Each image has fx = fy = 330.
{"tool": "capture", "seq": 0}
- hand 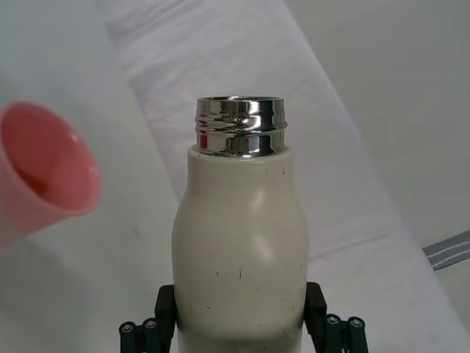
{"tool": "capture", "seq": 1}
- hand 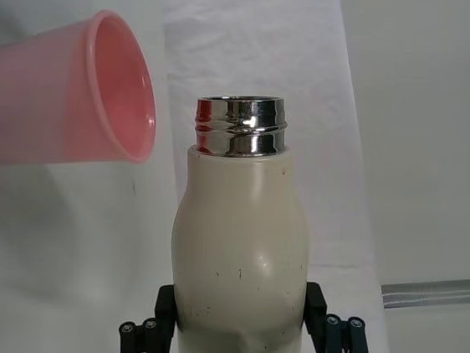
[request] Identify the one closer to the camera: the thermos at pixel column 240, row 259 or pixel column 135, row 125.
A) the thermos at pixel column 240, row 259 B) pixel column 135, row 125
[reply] A)
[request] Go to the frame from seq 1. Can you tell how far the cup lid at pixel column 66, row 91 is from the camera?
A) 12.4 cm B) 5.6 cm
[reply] A)
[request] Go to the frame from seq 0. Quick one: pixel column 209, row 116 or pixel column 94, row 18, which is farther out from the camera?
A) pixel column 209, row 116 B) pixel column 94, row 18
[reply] B)
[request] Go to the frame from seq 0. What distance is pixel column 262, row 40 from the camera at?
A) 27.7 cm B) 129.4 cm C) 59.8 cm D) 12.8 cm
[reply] C)
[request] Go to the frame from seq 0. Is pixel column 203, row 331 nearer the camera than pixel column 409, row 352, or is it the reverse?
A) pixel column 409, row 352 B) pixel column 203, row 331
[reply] B)
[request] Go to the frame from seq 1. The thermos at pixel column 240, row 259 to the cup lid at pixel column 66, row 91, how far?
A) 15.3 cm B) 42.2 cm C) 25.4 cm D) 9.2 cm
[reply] D)
